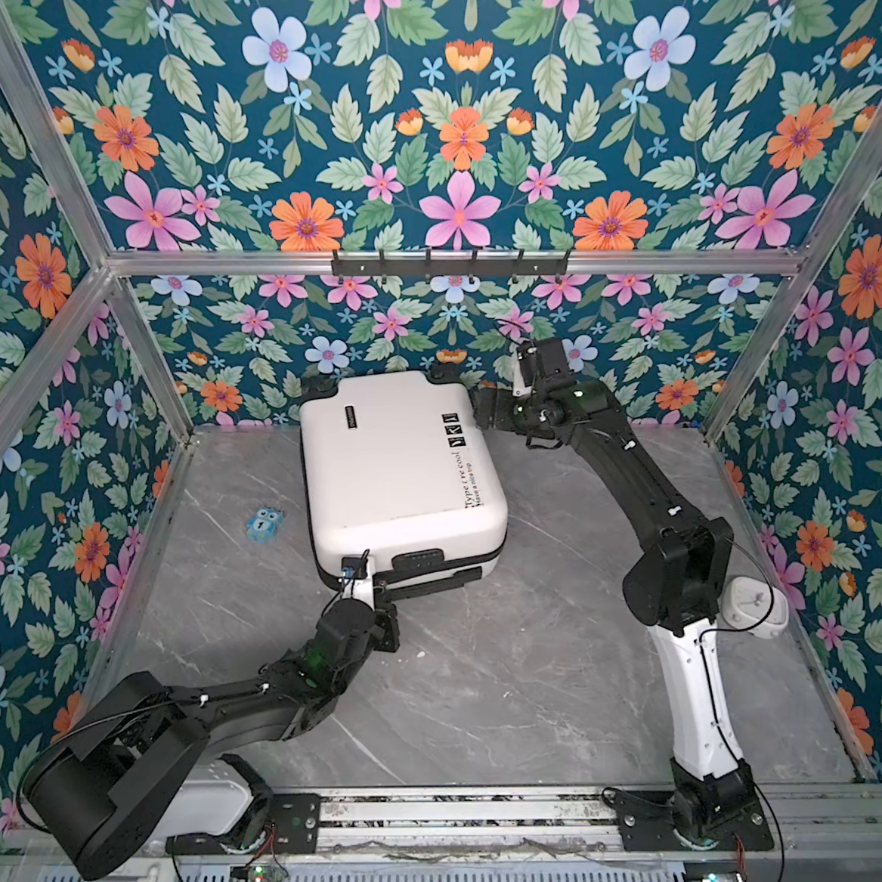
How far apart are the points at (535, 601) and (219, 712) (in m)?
0.593
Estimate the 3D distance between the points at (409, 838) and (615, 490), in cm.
53.5
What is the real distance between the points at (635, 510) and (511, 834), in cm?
47.6
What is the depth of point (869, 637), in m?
0.847
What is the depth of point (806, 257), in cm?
92.5
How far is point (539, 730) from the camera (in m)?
0.835
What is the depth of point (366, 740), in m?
0.825
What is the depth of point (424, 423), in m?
0.931
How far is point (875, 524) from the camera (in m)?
0.838
